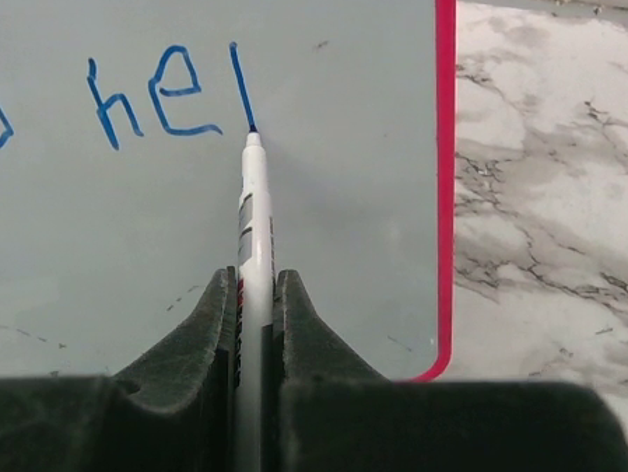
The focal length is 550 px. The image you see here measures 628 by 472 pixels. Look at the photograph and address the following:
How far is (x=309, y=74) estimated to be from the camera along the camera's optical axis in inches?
6.74

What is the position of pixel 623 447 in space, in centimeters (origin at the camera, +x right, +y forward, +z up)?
(1.8, 3.4, -1.3)

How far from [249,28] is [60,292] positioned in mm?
149

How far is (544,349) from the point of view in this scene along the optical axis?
0.937 feet

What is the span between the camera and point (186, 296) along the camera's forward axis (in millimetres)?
235

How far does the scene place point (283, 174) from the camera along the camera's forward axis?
194mm

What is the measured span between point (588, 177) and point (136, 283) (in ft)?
0.859

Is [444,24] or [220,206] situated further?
[220,206]

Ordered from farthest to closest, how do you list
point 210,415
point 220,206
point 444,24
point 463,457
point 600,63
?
point 600,63, point 220,206, point 444,24, point 210,415, point 463,457

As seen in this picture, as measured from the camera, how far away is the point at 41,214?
0.213m

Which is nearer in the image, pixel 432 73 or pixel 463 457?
pixel 463 457

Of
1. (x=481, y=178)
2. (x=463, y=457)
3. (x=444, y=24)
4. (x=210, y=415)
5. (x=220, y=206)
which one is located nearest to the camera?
(x=463, y=457)

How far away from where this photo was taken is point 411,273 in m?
0.221

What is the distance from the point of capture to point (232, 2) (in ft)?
0.518

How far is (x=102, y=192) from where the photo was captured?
20.4cm

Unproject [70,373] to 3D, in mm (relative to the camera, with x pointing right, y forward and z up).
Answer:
(-125, 277, -70)

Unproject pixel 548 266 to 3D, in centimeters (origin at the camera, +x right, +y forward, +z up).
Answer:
(12.8, 30.5, -1.7)

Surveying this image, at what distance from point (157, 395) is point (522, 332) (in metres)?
0.256

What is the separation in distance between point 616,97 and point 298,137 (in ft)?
0.865

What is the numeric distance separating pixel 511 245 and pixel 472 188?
0.043 m

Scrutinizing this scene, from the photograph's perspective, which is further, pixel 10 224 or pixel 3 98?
pixel 10 224

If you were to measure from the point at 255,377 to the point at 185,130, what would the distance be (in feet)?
0.341

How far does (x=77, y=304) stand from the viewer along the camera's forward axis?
24.4 centimetres
